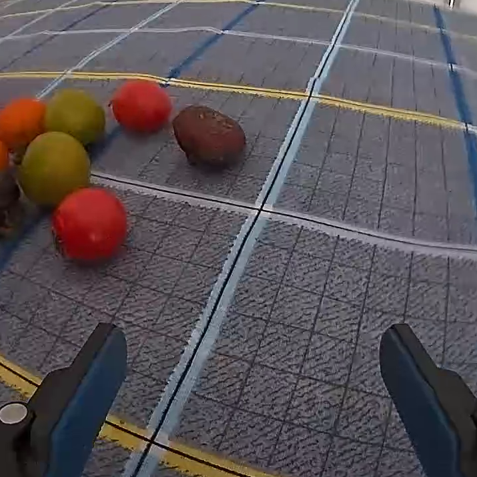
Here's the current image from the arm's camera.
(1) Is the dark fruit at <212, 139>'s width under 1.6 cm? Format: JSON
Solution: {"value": false}
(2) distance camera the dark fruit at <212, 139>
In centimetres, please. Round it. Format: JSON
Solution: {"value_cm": 19}
